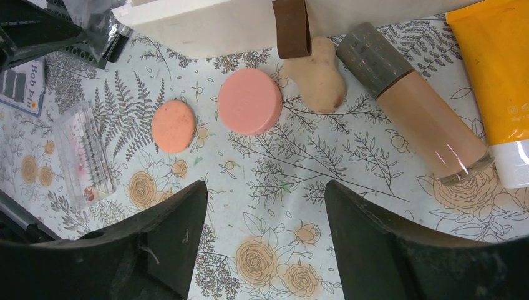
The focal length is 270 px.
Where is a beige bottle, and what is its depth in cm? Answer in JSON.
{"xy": [452, 150], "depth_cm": 15.7}
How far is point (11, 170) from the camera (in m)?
0.390
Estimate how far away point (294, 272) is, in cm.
22.1
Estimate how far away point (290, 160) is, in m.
0.224
